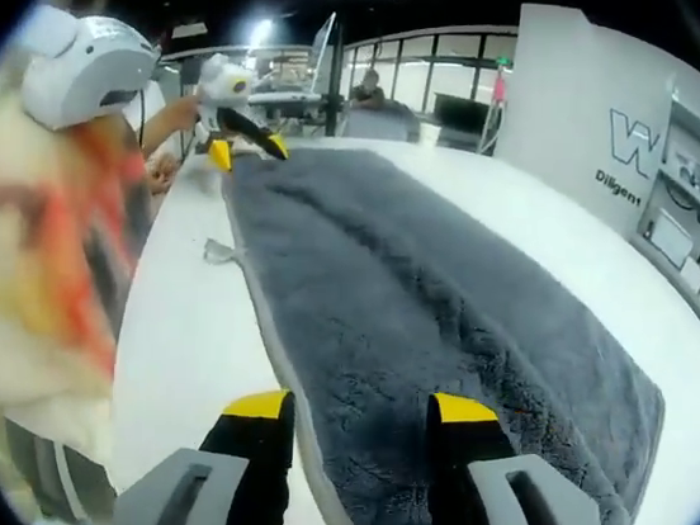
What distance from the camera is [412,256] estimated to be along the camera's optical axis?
24.8cm

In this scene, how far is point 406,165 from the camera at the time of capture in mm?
562

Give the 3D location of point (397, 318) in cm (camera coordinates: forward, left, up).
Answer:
(18.1, -3.3, -3.9)

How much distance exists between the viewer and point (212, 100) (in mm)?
310

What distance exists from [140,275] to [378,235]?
0.236 meters

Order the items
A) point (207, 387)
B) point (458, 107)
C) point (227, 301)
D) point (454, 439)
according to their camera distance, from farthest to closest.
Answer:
point (458, 107)
point (227, 301)
point (207, 387)
point (454, 439)

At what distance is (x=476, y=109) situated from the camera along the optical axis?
2.917 meters

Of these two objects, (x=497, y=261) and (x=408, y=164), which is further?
(x=408, y=164)

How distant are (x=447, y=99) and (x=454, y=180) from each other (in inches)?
149.24

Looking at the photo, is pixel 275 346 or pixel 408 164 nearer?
pixel 275 346

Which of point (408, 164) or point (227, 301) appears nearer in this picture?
point (227, 301)

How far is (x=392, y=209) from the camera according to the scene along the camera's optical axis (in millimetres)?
335

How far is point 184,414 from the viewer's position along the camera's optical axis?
0.108 m

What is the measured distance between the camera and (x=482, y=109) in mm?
2823

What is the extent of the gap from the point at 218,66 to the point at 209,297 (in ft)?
1.134

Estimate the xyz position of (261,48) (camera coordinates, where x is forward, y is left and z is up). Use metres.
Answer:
(4.188, 1.878, 4.606)

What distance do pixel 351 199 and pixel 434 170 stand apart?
1.064ft

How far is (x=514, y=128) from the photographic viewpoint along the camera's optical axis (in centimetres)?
219.1

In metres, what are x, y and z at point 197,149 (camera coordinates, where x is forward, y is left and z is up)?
(0.526, 0.362, 0.274)

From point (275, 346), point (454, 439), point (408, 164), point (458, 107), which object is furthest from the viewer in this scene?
point (458, 107)

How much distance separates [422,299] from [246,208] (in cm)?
22.3

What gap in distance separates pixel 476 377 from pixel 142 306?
0.801 ft

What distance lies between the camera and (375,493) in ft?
0.285
